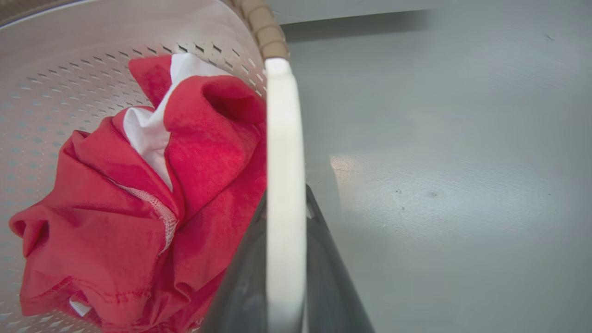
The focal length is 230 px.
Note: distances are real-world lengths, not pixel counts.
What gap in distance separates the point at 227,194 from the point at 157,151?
0.058 meters

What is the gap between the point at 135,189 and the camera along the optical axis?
0.502ft

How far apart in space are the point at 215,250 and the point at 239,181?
5.2cm

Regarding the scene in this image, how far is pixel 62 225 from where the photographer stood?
0.429 ft

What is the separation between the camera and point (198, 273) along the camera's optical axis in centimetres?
15.4

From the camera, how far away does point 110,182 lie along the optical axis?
0.154 metres

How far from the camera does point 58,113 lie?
0.665ft

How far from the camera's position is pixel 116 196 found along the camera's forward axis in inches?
5.86

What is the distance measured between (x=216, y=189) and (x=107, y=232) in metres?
0.067

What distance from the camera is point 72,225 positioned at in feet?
0.430

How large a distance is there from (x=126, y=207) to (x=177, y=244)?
1.59 inches

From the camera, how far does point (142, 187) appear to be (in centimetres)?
15.4

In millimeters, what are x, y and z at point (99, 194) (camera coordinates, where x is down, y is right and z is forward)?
(8, -132, 150)

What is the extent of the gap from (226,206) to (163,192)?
0.042 meters

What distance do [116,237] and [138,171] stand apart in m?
0.045

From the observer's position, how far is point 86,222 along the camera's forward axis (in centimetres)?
13.4

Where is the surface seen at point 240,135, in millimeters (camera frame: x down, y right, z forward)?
(-34, -39, 160)

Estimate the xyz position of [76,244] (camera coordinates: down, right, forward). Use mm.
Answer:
(36, -126, 127)
